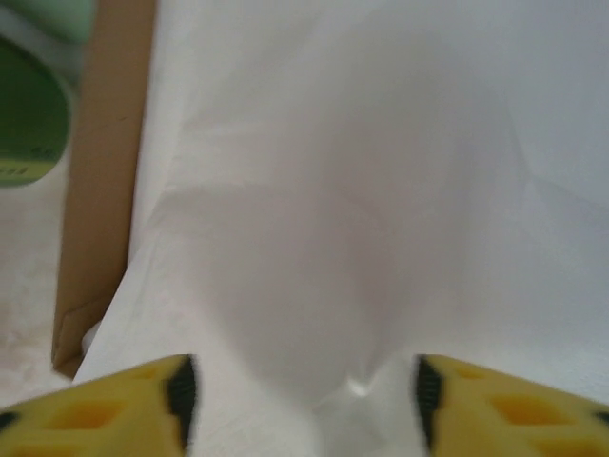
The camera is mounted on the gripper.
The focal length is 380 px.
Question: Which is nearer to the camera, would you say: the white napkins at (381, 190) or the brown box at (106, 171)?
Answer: brown box

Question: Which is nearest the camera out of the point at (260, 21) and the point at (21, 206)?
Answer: point at (260, 21)

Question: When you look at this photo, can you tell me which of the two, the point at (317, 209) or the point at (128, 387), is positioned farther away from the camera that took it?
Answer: point at (317, 209)

